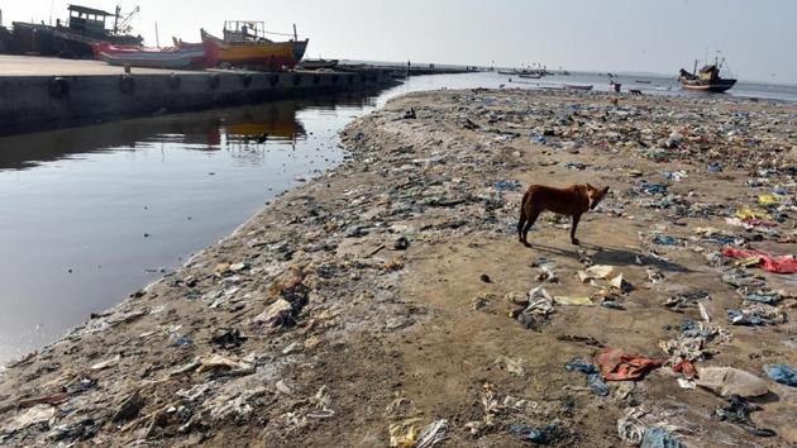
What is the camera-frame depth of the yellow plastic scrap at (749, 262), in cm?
624.2
